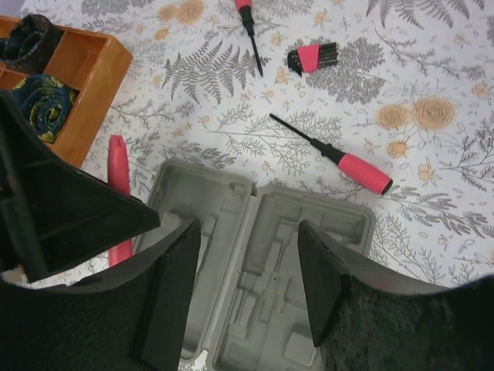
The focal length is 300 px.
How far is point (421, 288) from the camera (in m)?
0.065
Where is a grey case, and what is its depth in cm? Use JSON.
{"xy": [248, 318], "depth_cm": 30.7}
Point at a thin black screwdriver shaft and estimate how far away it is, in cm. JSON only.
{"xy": [285, 124], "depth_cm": 35.9}
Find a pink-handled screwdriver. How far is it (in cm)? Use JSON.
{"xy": [364, 173], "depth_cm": 30.5}
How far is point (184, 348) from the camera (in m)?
0.313
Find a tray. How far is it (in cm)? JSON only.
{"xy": [76, 67], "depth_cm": 46.9}
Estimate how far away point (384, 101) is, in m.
0.340
